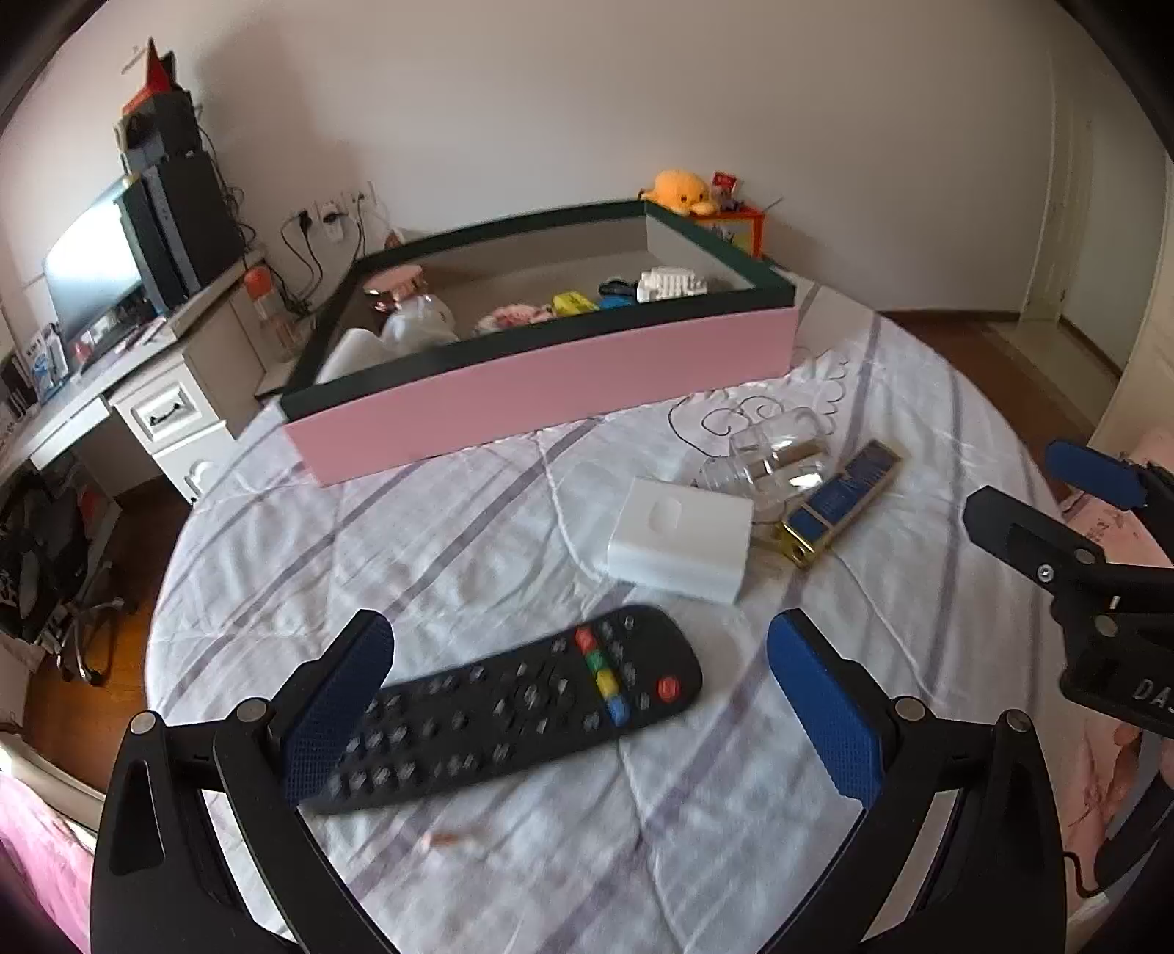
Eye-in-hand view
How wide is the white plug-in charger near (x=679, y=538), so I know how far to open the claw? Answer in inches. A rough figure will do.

~2 in

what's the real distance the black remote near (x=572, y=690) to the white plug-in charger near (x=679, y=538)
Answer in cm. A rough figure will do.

~6 cm

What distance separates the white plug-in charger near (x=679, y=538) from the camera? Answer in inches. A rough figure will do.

~6 in

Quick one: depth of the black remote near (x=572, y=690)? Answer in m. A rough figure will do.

~0.13 m

